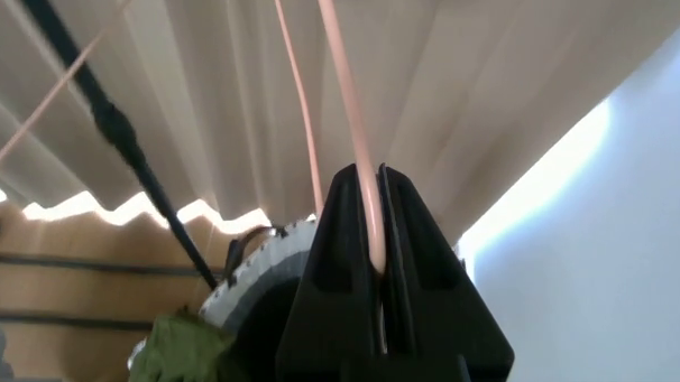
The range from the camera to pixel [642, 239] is 564 millimeters.
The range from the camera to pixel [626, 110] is 572 millimeters.
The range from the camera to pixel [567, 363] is 701 millimeters.
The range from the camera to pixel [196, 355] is 556 millimeters.
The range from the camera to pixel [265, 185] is 1053 millimeters.
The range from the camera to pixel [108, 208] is 1093 millimeters.
